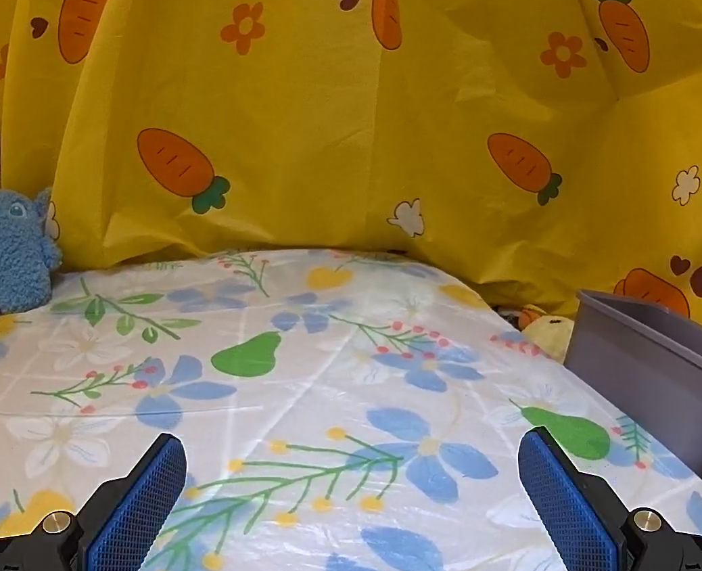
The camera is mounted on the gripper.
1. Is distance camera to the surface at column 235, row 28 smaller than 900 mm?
Yes.
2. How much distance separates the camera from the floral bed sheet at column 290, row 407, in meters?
0.302 m.
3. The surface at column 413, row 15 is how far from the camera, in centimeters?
52.3 cm.
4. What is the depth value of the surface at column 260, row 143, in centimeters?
55.0 cm.
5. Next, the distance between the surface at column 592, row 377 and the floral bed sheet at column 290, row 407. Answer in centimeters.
29.9 cm.
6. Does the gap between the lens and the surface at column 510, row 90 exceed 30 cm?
Yes.
